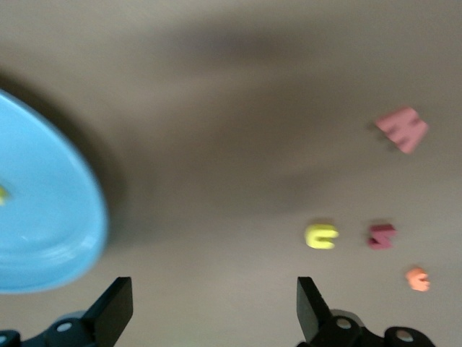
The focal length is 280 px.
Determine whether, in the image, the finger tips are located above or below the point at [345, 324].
In the image, the finger tips are above the point at [345, 324].

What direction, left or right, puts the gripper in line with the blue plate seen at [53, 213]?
Pretty sure it's left.

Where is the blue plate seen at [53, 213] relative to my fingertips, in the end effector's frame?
It's 13.5 cm left, 2.7 cm up and 6.2 cm forward in the gripper's frame.

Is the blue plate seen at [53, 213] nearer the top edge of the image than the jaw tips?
Yes.

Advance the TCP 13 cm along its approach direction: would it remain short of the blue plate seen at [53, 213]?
No.

